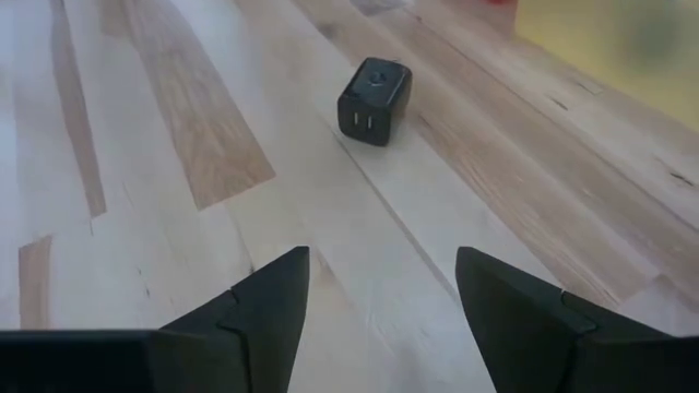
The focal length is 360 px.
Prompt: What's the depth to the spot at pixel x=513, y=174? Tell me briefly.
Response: The range from the camera to the spot at pixel x=513, y=174 is 198 mm.

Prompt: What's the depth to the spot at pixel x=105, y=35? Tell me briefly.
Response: The range from the camera to the spot at pixel x=105, y=35 is 292 mm.

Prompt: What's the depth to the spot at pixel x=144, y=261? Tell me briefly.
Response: The range from the camera to the spot at pixel x=144, y=261 is 175 mm.

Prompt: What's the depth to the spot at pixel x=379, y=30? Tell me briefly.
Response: The range from the camera to the spot at pixel x=379, y=30 is 283 mm.

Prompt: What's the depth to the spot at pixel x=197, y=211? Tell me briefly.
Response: The range from the camera to the spot at pixel x=197, y=211 is 190 mm.

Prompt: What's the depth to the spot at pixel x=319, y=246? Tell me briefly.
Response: The range from the camera to the spot at pixel x=319, y=246 is 177 mm.

